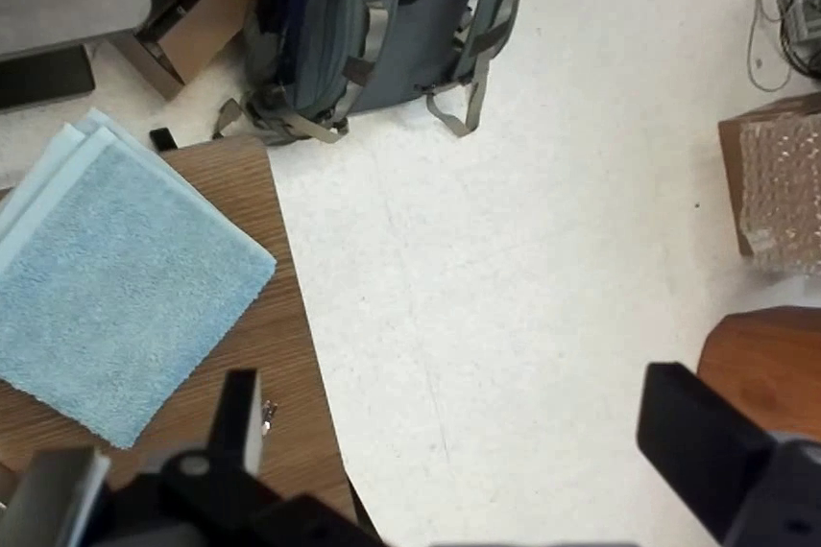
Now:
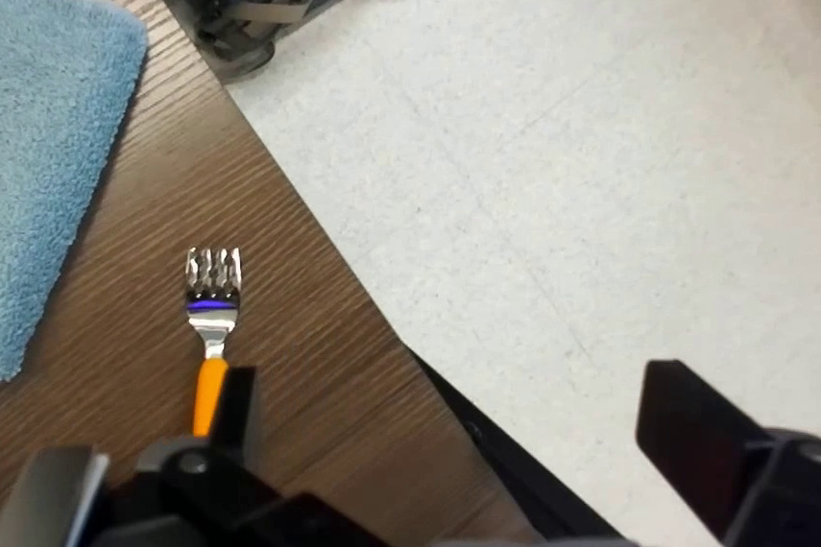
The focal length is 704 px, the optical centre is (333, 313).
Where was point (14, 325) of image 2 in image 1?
[143, 421]
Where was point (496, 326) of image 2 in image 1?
[388, 408]
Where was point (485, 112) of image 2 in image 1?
[441, 240]
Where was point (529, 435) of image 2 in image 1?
[382, 499]
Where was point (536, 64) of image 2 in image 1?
[492, 217]
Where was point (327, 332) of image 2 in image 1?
[310, 466]
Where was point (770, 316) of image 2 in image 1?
[588, 466]
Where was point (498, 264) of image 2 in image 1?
[408, 360]
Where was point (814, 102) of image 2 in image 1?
[677, 318]
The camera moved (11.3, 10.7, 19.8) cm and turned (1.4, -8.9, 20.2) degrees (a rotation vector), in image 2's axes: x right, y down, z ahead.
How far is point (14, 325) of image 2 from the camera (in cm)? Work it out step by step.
In image 1: (143, 421)
Lens distortion: small
Without the rotation = (143, 421) rotated by (-1.4, 8.9, -20.2) degrees = (304, 475)
Disparity in x = 304 - 14 = 290 px
Pixels from centre = 304 - 333 = -29 px
Depth = (focal length * move right - pixels from centre * move ahead) / disparity = (704 * 11.3 - (-29) * 19.8) / 290 = (7955.2 - (-574.2)) / 290 = 8529.4 / 290 = 29.4 cm
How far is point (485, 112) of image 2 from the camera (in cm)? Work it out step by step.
In image 1: (441, 240)
Lens distortion: small
Without the rotation = (441, 240) rotated by (-1.4, 8.9, -20.2) degrees = (523, 202)
Disparity in y = 202 - 112 = 90 px
Pixels from centre = 202 - 313 = -111 px
Depth = (focal length * move down - pixels from centre * move ahead) / disparity = (704 * 10.7 - (-111) * 19.8) / 90 = (7532.8 - (-2197.8)) / 90 = 9730.6 / 90 = 108.1 cm
